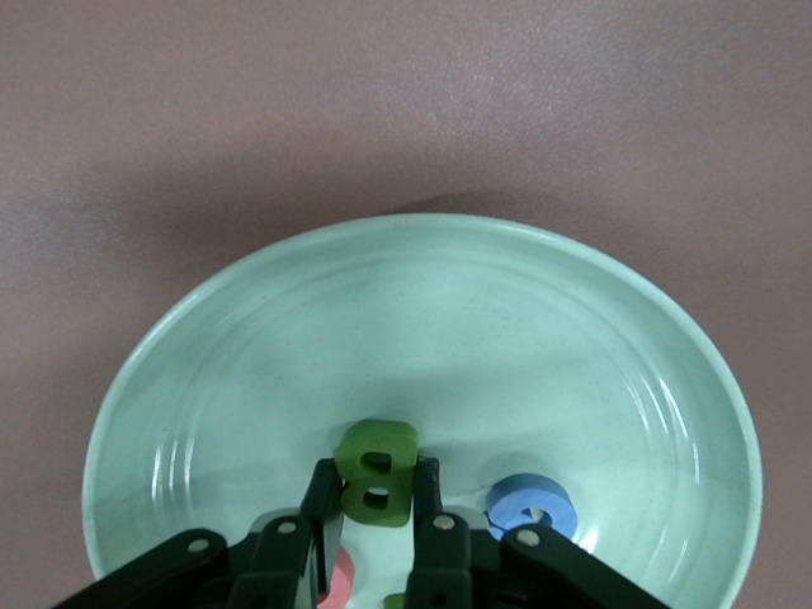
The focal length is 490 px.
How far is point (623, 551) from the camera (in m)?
0.171
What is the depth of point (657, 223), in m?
0.144
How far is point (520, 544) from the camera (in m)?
0.106
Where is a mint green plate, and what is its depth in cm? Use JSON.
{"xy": [528, 354], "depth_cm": 15.1}
